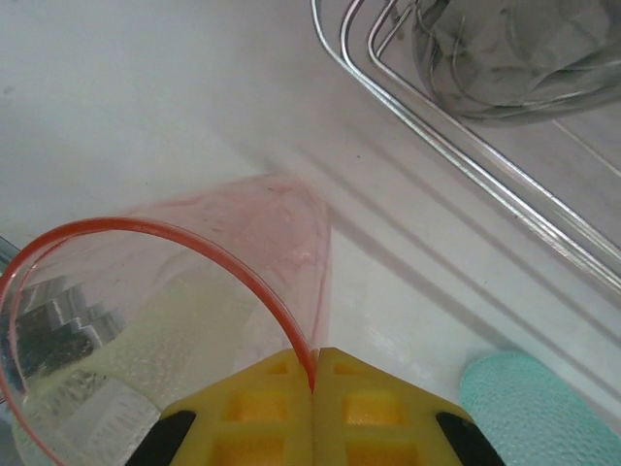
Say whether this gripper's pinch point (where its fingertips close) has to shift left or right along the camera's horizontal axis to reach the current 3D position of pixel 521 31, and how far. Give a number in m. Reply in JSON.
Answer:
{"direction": "right", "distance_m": 0.049}

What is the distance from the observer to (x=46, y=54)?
0.228 meters

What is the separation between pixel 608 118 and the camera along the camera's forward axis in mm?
188

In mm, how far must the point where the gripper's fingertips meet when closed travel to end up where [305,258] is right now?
131

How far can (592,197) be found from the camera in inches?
7.87

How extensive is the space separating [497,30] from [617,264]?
178 millimetres

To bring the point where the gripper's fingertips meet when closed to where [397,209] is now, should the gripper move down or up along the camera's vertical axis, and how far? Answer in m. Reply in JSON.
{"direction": "up", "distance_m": 0.047}

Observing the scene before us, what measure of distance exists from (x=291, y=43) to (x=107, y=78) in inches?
4.49

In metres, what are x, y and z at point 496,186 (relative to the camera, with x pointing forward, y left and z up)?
(0.207, -0.102, 0.025)

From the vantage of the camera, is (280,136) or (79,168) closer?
(280,136)

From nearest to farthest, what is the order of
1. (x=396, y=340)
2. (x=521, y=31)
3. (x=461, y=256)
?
(x=521, y=31), (x=461, y=256), (x=396, y=340)

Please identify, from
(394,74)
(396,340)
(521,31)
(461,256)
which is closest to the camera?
(521,31)

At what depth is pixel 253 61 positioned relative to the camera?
0.688 feet

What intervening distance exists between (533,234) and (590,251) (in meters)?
0.032

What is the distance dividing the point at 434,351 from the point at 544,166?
12.6 cm

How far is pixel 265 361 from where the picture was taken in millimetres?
84

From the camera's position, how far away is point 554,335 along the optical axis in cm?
22.4

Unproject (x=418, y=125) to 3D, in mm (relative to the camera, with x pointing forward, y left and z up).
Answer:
(205, -59, 58)

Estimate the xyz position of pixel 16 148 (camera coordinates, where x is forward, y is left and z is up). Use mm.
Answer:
(249, 193, 56)

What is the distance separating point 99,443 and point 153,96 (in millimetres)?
185

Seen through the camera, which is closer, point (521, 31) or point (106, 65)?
point (521, 31)

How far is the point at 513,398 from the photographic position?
18.5cm

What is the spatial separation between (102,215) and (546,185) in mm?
270

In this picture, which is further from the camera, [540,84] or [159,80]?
[159,80]

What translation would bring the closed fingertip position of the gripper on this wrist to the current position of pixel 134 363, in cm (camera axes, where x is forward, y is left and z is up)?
(2.8, 5.7, -0.8)

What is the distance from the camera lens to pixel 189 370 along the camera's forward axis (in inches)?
4.93

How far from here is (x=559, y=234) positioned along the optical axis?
0.208 meters
